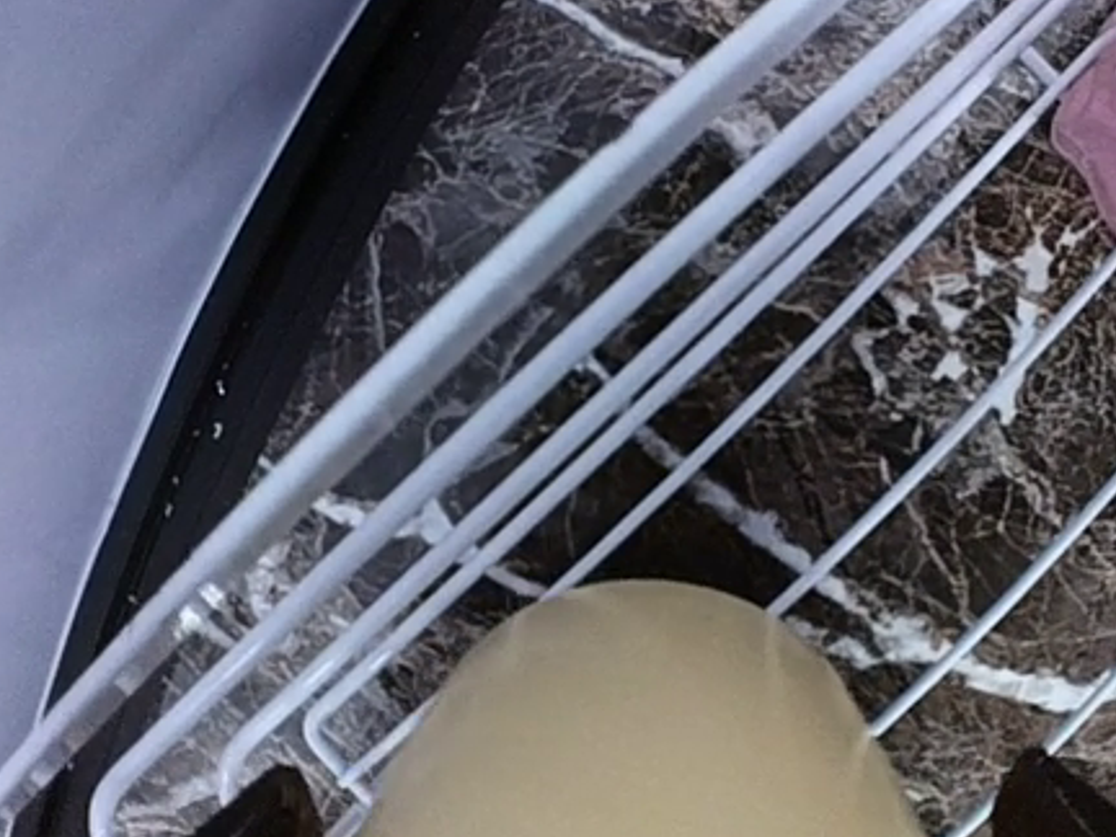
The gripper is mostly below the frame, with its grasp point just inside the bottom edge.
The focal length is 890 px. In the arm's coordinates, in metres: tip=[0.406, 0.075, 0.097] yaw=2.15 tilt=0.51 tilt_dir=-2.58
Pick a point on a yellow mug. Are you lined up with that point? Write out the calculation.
Yellow mug: pixel (639, 758)
Where the gripper would land: (661, 816)
Gap right in the picture ≈ -0.002 m
Gap up in the picture ≈ 0.010 m
Picture right, in the arm's axes = (cos(yaw), sin(yaw)) = (cos(2.15), sin(2.15)) = (-0.547, 0.837)
Picture up, in the arm's axes = (-sin(yaw), cos(yaw)) = (-0.837, -0.547)
Move = gap right × picture right + gap up × picture up = -0.002 × (-0.547, 0.837) + 0.010 × (-0.837, -0.547) = (-0.007, -0.007) m
Goal = tip + move = (0.406, 0.075) + (-0.007, -0.007) = (0.399, 0.068) m
Length of the move = √((-0.007)² + (-0.007)²) = 0.010 m
Lined up (within 0.02 m)? 0.010 < 0.02, so yes
